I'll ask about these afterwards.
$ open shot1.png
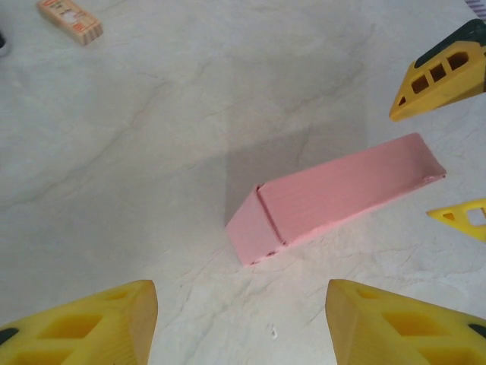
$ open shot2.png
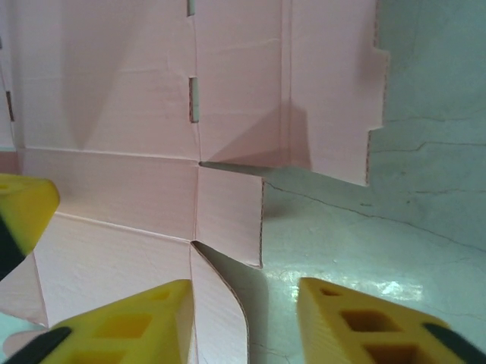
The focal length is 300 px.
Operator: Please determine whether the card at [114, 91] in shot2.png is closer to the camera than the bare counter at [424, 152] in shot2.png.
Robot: no
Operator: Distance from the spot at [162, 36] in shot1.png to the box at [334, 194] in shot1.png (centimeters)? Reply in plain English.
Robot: Between the box at [334, 194] in shot1.png and the spot at [162, 36] in shot1.png, the distance is 28.1 centimeters.
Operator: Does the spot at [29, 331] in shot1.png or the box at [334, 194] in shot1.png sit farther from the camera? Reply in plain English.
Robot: Depth comparison of the spot at [29, 331] in shot1.png and the box at [334, 194] in shot1.png: the farther is the box at [334, 194] in shot1.png.
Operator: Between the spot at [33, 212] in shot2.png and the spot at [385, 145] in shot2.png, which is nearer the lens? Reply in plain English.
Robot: From the camera's viewpoint, the closer of the spot at [385, 145] in shot2.png and the spot at [33, 212] in shot2.png is the spot at [385, 145] in shot2.png.
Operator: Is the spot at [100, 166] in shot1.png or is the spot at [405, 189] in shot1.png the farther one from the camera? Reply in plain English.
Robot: Between the spot at [100, 166] in shot1.png and the spot at [405, 189] in shot1.png, the greater distance from the camera belongs to the spot at [100, 166] in shot1.png.
